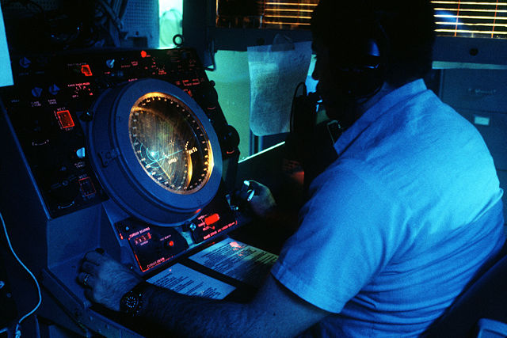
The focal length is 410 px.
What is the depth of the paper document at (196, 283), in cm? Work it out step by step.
Edges: (147, 280), (235, 288)
True size: about 21.7 cm
Apparent size = sqrt((235 - 147)^2 + (288 - 280)^2) = 88 px
Distance from the camera = focal length * true size / apparent size = 410 * 21.7 / 88 = 101.1 cm
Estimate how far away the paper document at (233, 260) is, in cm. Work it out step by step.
Edges: (192, 254), (262, 283)
True size: about 20.6 cm
Apparent size = sqrt((262 - 192)^2 + (283 - 254)^2) = 76 px
Distance from the camera = focal length * true size / apparent size = 410 * 20.6 / 76 = 111.1 cm
